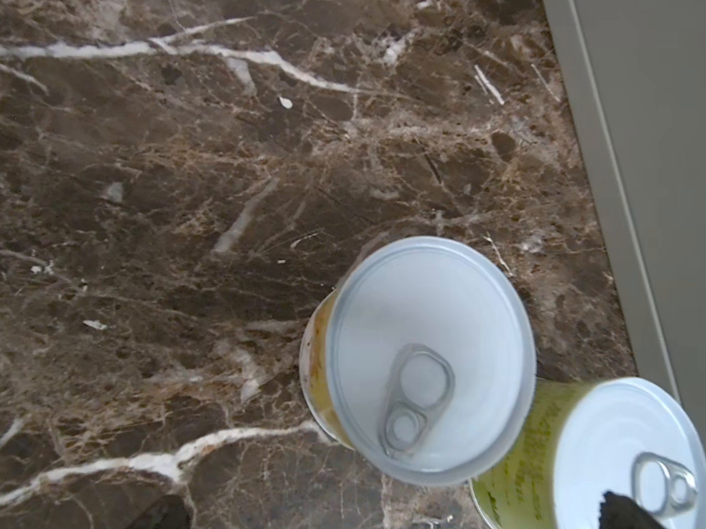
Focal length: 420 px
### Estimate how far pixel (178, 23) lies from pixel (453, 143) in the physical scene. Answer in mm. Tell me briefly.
Looks like 142 mm.

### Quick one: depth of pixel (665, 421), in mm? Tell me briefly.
150 mm.

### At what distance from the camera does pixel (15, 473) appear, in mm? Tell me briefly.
Close to 154 mm.

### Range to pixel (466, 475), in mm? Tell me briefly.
About 127 mm from the camera.

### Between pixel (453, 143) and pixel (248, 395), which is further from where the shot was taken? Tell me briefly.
Pixel (453, 143) is further away.

